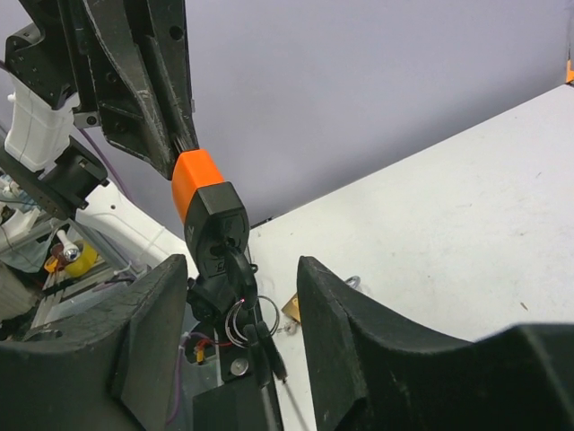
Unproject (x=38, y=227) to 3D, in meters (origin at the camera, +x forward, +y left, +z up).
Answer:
(1.249, 0.851, -0.041)

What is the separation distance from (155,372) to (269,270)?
2.140 feet

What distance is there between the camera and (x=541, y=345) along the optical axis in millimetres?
35

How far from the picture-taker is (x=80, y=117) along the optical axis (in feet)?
0.77

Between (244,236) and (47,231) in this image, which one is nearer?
(244,236)

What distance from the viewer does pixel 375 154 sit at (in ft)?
2.84

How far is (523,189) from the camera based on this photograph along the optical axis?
0.66 m

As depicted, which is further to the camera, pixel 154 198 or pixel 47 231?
pixel 47 231

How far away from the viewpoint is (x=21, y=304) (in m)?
2.18

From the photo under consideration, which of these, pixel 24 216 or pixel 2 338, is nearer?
pixel 24 216

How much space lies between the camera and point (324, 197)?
33.09 inches

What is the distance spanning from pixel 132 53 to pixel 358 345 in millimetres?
191

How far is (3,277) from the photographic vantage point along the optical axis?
6.783 ft

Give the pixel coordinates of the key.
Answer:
[237, 285]

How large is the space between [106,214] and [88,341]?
51.3cm

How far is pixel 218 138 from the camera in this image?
766mm

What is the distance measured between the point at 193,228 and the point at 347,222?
614mm

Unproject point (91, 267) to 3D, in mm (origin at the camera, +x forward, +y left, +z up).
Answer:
(979, 514, -136)
